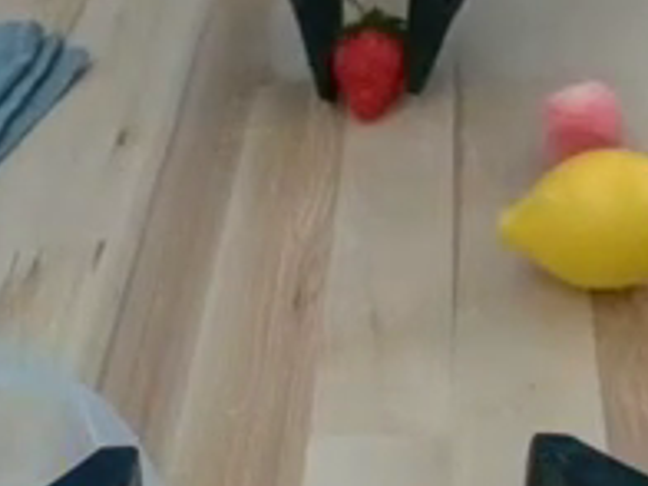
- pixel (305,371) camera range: 14.0 inches
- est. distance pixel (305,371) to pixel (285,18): 9.3 inches
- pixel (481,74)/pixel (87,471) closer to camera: pixel (87,471)
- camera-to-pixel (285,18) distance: 21.1 inches
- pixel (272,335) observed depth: 14.6 inches
